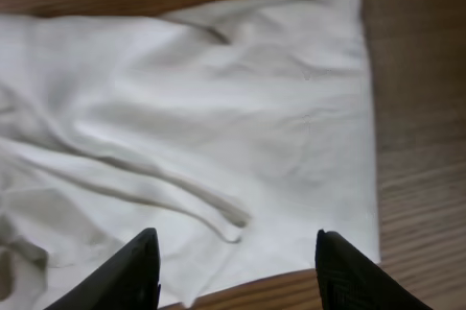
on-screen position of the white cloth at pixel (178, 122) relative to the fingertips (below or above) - Above.
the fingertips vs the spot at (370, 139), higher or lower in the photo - Lower.
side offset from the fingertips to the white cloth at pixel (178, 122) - Left 3 cm.
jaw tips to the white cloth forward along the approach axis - 7 cm.
